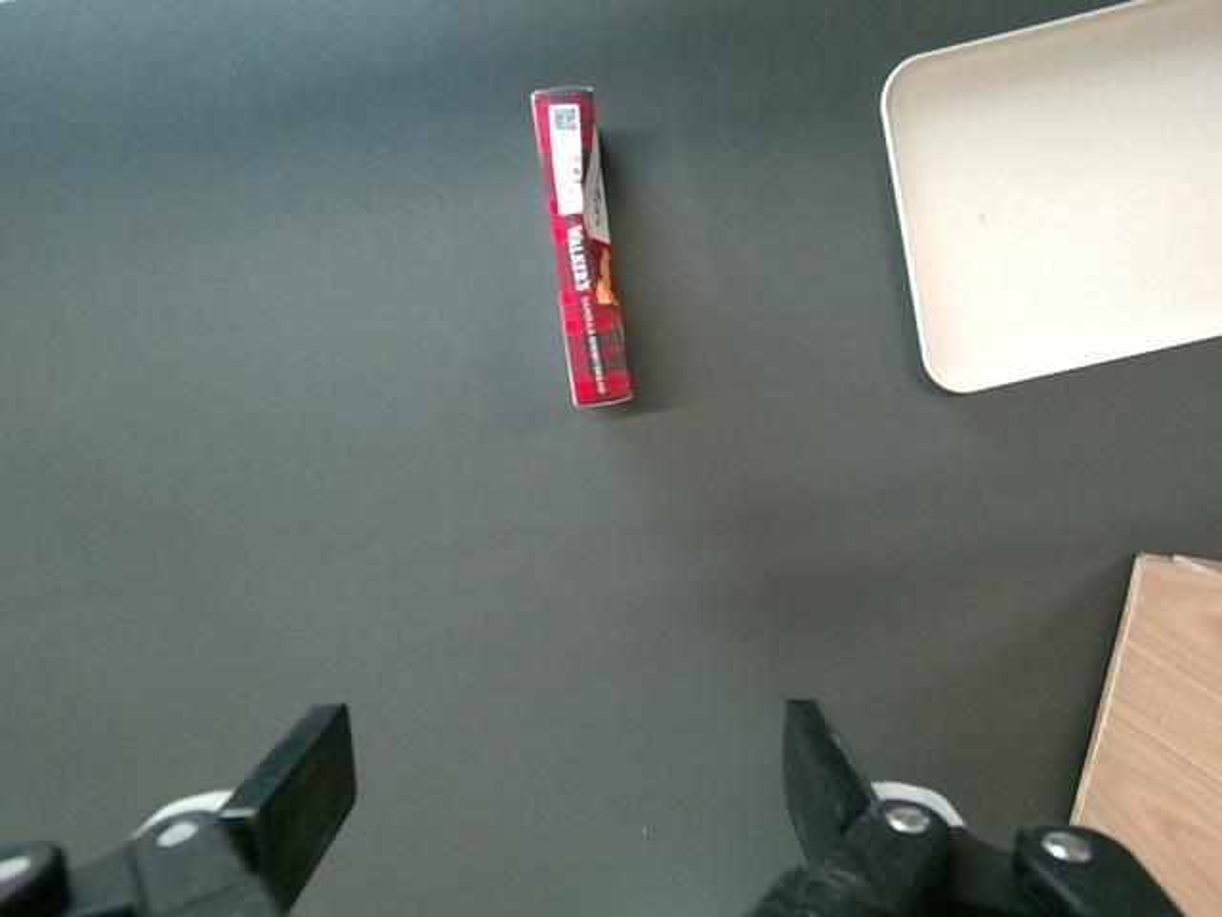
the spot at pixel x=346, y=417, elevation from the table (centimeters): 0
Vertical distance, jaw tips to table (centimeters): 46
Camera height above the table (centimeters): 62
